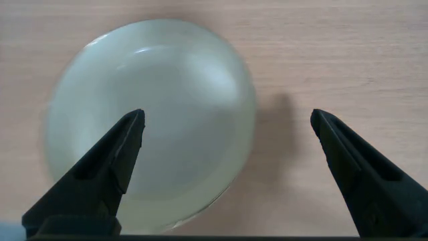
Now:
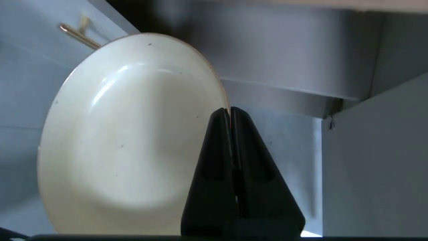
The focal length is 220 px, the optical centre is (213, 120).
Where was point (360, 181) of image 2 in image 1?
out of view
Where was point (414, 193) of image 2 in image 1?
out of view
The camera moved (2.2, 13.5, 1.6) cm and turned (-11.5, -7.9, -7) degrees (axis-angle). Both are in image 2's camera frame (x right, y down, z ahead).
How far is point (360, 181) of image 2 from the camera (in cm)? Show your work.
Same point in image 1: out of view, so can't triangulate
Depth by eye ≈ 40.1 cm
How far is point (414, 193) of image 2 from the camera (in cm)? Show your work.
Same point in image 1: out of view, so can't triangulate
Depth by eye ≈ 25.2 cm
